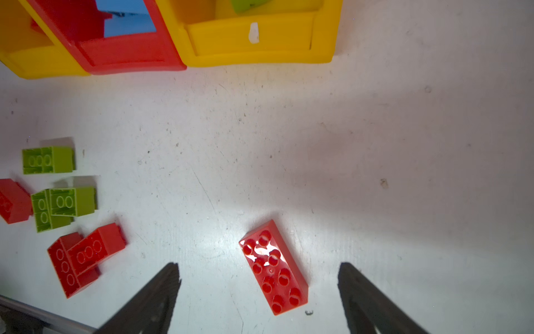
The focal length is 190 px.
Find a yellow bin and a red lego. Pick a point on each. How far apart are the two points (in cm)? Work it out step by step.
Yellow bin: at (286, 30), depth ≈ 12.5 cm
Red lego: at (280, 280), depth ≈ 15.2 cm
Offset across the image ≈ 17.1 cm
Depth offset = 15.2 - 12.5 = 2.7 cm
Distance = sqrt(offset across the image^2 + depth offset^2) = sqrt(17.1^2 + 2.7^2) = 17.3 cm
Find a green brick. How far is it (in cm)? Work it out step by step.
Position in the image: (52, 159)
Edges: (47, 147), (48, 172)
Span in the image = sqrt((48 - 47)^2 + (172 - 147)^2) = 25 px
Physical span ≈ 3.1 cm
Depth = focal length * physical span / span in the image = 190 * 3.1 / 25 = 23.6 cm
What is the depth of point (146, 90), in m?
0.21
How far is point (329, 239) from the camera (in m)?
0.16
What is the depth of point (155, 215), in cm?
21.3
